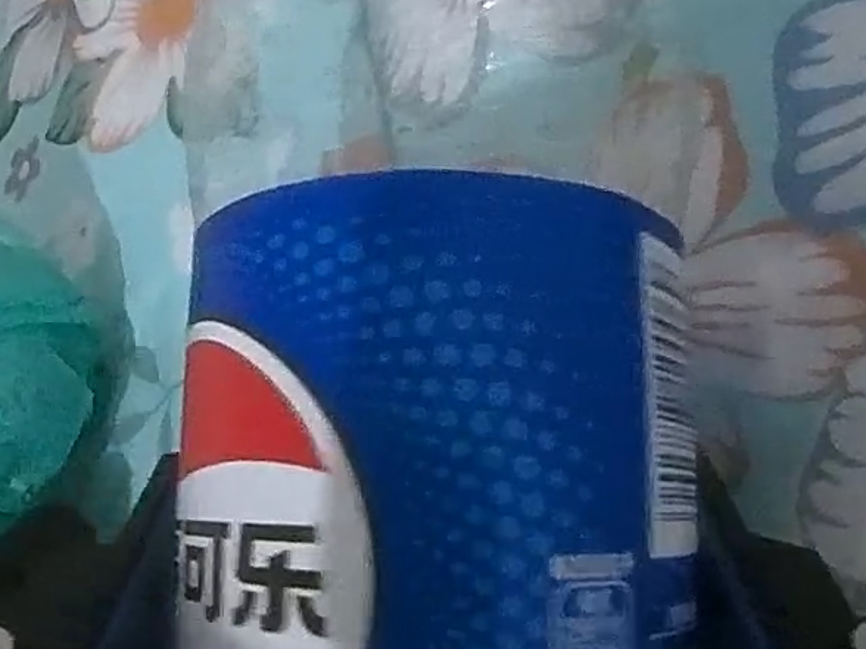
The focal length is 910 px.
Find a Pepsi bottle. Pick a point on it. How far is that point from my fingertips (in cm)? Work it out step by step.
Where the fingertips would meet: pixel (428, 501), depth: about 12.9 cm
Pepsi bottle: pixel (433, 499), depth: about 8.0 cm
Forward = object depth - fingertip depth = 8.0 - 12.9 = -4.9 cm
Right of the fingertips: about 0.0 cm
Down from the fingertips: about -1.4 cm
Straight-line distance = sqrt(forward^2 + right^2 + down^2) = sqrt((-4.9)^2 + 0.0^2 + (-1.4)^2) = 5.1 cm
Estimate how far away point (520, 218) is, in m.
0.09
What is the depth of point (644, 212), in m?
0.09
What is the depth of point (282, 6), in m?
0.10
